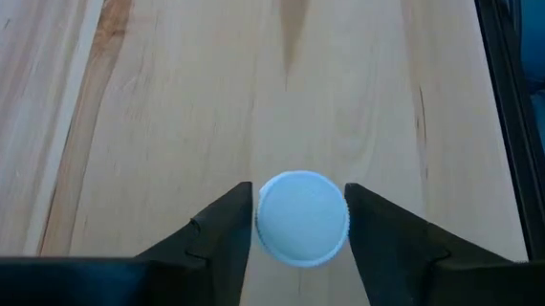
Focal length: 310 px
> What's the straight-line gap from fingertip to the pale blue medicine bottle @ x=302, y=219?
I'd put it at 1.0 inches.
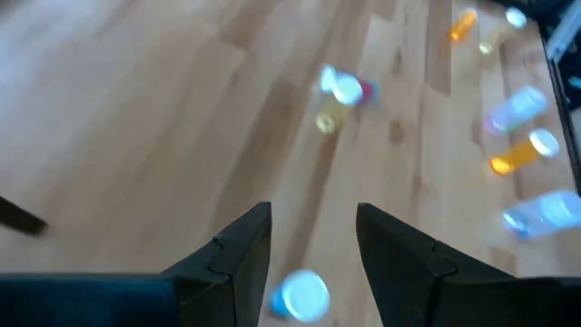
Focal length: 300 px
> What's the straight-line gap from fingertip to the pale blue bottle @ x=302, y=295?
I'd put it at 3.5 inches.
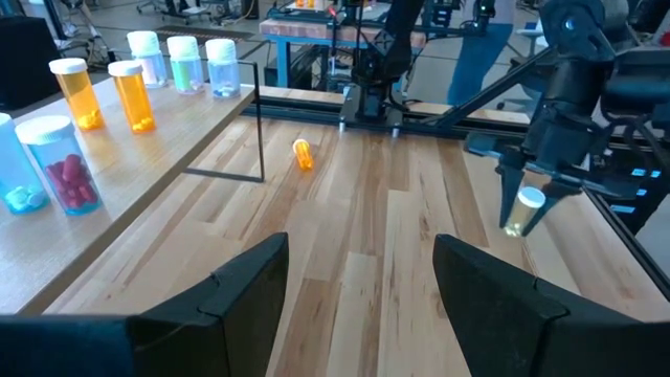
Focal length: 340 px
> What's the straight-line gap from fingertip to the white-capped bottle @ x=521, y=213?
I'd put it at 14.0 inches.
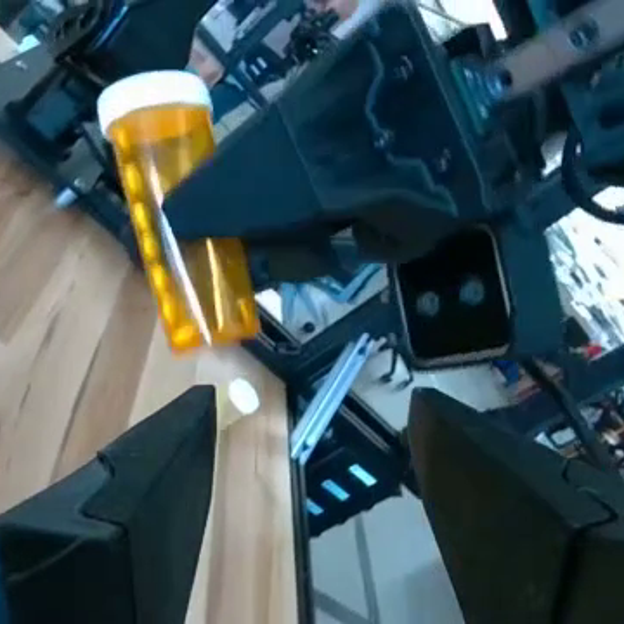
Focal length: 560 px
> What's the straight-line gap from fingertip to the white cap @ x=156, y=97?
I'd put it at 3.6 inches.
